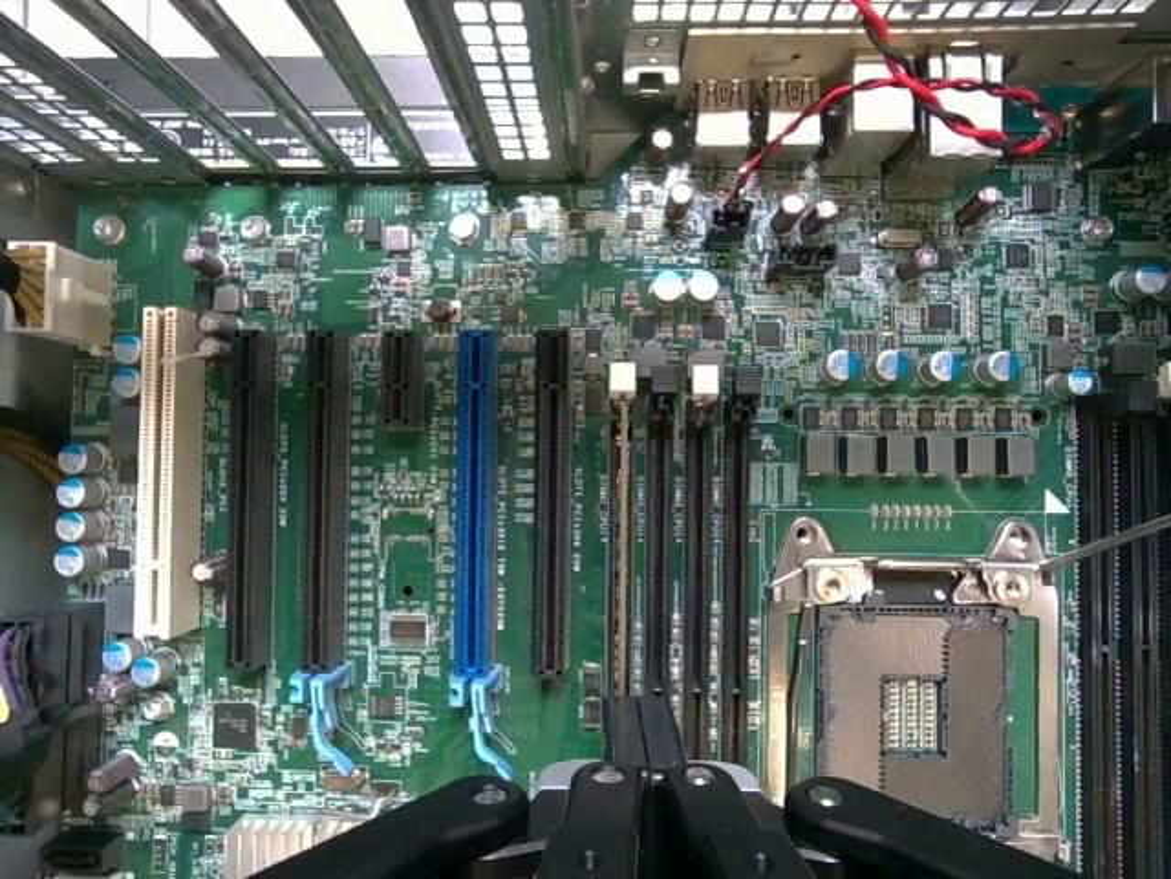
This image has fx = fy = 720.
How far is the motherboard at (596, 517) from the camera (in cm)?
19.5
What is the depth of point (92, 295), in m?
0.19
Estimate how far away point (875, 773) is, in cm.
19.0
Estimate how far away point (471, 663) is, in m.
0.19
